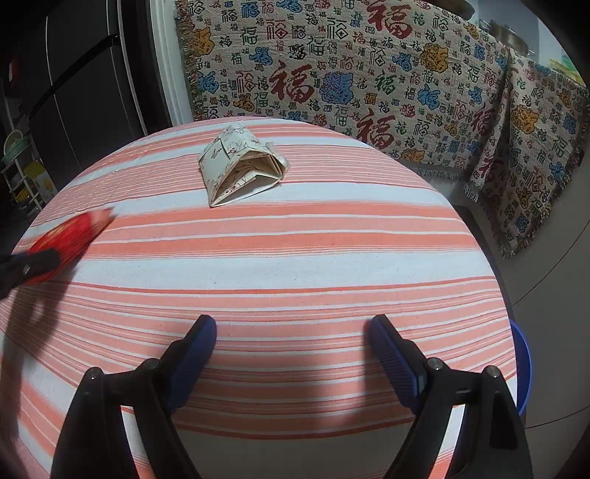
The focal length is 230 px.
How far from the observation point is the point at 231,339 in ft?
0.348

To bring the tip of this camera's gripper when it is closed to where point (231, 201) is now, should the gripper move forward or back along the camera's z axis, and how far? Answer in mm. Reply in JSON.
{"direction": "forward", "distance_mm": 41}

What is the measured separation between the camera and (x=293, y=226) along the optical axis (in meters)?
0.154

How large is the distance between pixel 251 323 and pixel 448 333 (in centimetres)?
11.2

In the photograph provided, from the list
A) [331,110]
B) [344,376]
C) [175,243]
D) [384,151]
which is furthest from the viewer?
[384,151]

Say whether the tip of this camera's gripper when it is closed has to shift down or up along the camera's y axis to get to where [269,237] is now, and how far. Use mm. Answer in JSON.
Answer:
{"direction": "up", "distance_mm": 48}

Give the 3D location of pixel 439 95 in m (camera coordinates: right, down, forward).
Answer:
(0.399, -0.430, 0.401)

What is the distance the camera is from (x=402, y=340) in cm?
8.4

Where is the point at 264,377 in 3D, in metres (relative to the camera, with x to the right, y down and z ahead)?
(-0.013, 0.058, 0.095)

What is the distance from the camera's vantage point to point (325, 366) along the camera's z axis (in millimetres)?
98

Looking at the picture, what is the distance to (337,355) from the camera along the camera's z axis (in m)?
0.101

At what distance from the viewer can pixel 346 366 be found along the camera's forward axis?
9.7 centimetres

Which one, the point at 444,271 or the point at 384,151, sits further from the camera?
the point at 384,151

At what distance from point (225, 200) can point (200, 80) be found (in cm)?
54.1

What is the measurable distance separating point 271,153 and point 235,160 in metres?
0.029

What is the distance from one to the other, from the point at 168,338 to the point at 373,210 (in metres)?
0.163

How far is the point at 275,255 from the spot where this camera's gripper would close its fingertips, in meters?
0.038

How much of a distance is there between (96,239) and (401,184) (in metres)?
0.286

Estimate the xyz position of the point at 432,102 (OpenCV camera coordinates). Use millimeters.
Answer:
(383, -415, 425)

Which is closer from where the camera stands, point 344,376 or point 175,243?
point 344,376

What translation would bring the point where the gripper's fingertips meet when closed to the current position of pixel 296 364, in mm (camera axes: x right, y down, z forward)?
(1, 16, -31)

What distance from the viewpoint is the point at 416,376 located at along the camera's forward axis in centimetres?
6.4

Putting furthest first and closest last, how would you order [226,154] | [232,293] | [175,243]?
[226,154], [175,243], [232,293]

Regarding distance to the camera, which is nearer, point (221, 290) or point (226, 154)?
point (221, 290)

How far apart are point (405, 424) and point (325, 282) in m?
0.091

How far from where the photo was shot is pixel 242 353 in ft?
0.334

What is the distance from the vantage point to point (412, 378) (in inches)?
2.52
